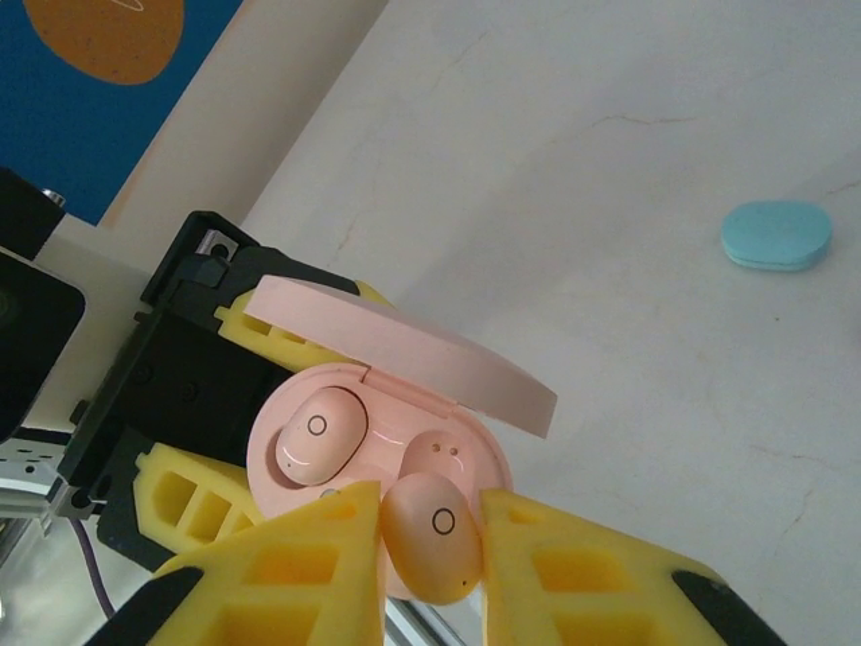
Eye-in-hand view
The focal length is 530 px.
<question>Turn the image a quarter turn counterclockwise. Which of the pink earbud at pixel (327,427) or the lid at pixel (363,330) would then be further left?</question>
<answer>The lid</answer>
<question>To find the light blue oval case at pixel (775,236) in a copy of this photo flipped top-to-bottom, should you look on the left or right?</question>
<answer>Right</answer>
